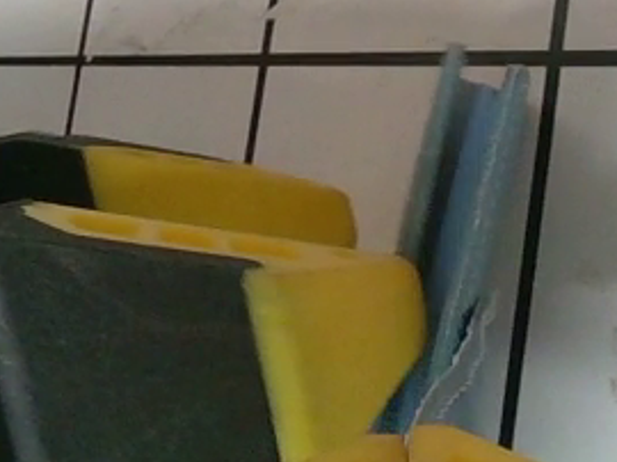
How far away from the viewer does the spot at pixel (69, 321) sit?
12 centimetres
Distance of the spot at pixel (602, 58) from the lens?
20 centimetres
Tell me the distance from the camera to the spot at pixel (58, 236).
12 centimetres
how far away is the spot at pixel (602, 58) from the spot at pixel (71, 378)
14 centimetres
